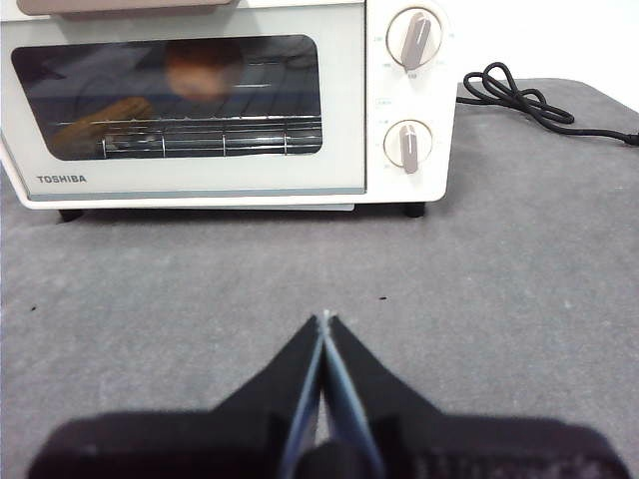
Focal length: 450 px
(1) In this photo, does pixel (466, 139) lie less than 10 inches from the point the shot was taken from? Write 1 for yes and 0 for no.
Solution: 0
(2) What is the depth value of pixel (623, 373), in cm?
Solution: 25.7 centimetres
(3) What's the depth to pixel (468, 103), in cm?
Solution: 62.3 centimetres
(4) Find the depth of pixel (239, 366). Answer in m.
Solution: 0.269 metres
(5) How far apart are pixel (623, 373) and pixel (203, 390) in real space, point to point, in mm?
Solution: 239 millimetres
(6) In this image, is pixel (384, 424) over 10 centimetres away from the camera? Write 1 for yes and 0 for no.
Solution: 0
